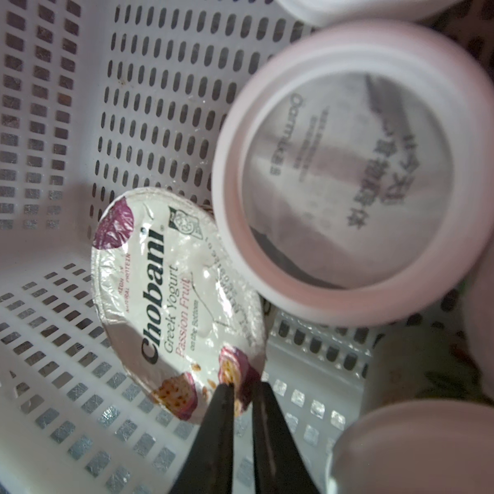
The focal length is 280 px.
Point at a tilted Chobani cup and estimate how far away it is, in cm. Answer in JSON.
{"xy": [178, 299], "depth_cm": 11.2}
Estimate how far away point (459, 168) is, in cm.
5.8
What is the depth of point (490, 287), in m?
0.07
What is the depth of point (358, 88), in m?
0.07
